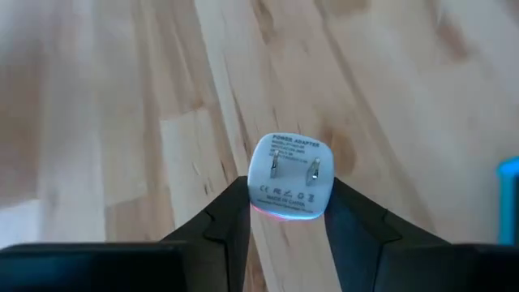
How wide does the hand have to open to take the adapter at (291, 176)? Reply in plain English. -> Measured across, the adapter at (291, 176) comes to 30 mm.
